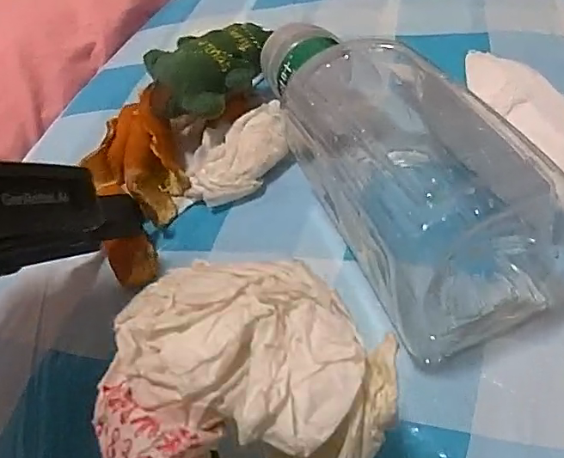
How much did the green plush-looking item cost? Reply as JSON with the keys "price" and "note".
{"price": null, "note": "The photo can't show what it cost."}
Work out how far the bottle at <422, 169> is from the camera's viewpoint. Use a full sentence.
From where the picture was taken, the bottle at <422, 169> is about 145 mm away.
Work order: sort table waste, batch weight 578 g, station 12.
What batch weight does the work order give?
578 g
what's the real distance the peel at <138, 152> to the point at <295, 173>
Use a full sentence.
The actual distance between the peel at <138, 152> and the point at <295, 173> is close to 72 mm.
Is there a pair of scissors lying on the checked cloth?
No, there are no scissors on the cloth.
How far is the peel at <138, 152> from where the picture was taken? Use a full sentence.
Seen from the camera, the peel at <138, 152> lies at a depth of 238 mm.
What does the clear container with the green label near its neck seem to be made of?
Transparent plastic
